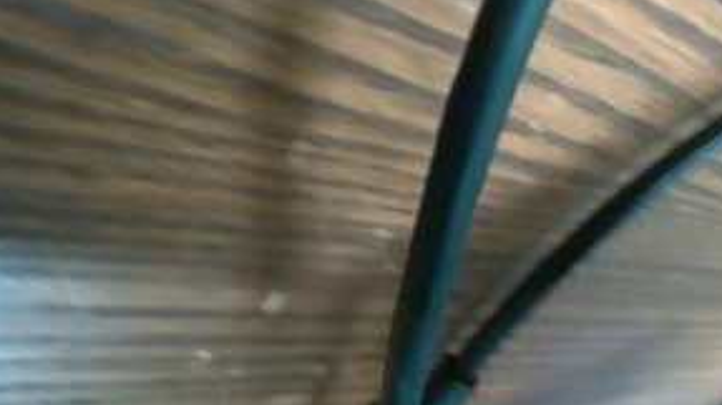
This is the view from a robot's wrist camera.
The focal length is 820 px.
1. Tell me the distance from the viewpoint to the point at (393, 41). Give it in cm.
Maybe 7.4 centimetres.
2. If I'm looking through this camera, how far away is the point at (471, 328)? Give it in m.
Roughly 0.122 metres.
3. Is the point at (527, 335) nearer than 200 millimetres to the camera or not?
yep
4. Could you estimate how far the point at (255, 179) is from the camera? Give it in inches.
Depth: 3.1 inches.
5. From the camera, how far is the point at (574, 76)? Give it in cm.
About 9.0 centimetres.
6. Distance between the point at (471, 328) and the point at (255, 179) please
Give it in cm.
Best guess: 5.5 centimetres.
